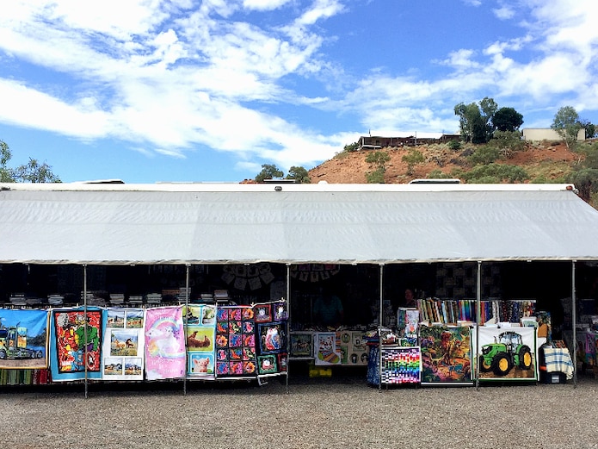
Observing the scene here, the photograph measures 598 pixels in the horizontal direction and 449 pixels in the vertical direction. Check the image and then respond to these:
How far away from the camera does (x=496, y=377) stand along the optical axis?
10.0m

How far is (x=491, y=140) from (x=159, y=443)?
176ft

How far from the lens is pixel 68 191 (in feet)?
37.7

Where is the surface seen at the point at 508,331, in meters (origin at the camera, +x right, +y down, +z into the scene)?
(3.48, 1.77, 10.07)

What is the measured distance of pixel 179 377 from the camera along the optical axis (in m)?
9.29

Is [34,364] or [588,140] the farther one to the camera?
[588,140]

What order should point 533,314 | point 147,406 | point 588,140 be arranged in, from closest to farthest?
point 147,406, point 533,314, point 588,140

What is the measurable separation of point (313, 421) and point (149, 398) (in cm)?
285

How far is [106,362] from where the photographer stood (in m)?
9.23

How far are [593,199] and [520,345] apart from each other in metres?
32.3

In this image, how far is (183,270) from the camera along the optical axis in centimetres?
1161

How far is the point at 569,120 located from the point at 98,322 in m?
59.6

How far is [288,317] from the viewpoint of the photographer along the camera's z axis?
32.1ft

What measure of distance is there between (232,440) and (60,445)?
192cm

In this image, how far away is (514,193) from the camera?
39.8 feet

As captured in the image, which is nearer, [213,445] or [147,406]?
[213,445]

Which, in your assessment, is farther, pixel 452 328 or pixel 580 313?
pixel 580 313

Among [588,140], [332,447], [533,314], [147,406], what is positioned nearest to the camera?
[332,447]

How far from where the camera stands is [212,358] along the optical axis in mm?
9420

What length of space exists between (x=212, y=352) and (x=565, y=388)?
5.81m

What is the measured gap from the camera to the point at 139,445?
6.71 metres

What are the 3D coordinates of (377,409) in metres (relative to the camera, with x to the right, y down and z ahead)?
(1.09, 2.58, 8.43)

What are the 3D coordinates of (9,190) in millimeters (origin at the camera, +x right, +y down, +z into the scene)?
(-5571, -644, 11428)
